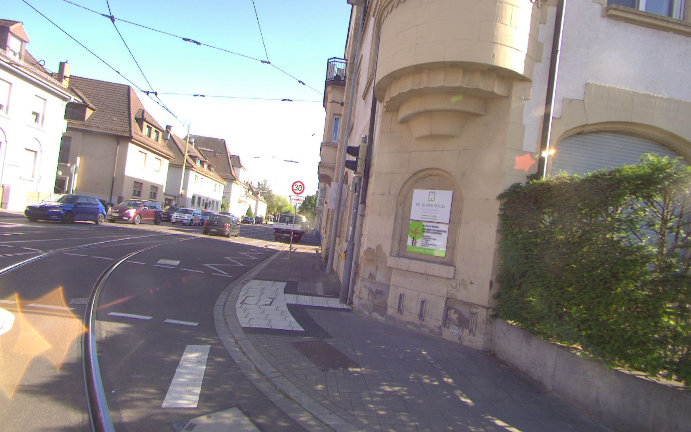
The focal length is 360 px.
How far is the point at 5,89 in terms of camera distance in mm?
19562

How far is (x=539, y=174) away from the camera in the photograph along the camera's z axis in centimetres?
513

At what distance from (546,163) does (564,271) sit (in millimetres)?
1833

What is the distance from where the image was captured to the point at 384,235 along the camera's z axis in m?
6.28

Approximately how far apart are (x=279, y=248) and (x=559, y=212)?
18.4 meters

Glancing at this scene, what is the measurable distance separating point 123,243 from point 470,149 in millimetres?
11975

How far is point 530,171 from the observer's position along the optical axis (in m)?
5.13

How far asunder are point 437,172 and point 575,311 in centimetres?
287

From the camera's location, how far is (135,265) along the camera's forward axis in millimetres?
8353

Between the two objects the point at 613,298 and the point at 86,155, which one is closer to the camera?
the point at 613,298

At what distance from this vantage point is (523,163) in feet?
16.7

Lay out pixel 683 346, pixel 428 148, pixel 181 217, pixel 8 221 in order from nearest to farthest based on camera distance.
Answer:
pixel 683 346
pixel 428 148
pixel 8 221
pixel 181 217

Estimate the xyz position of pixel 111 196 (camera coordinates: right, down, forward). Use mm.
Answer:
(-21327, -2599, 32187)

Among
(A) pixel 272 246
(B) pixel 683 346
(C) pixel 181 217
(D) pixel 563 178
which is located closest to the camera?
(B) pixel 683 346

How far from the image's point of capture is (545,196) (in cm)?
436

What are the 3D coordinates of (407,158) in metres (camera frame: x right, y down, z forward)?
(1.03, -1.10, 6.07)

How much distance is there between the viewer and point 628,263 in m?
3.21

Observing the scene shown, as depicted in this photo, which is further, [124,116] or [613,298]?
[124,116]

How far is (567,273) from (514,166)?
187 cm

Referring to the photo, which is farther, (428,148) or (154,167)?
(154,167)

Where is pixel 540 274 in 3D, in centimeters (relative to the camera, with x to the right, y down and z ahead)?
(221, 53, 406)

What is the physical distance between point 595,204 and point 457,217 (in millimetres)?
2164

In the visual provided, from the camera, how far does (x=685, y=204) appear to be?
3.15 m
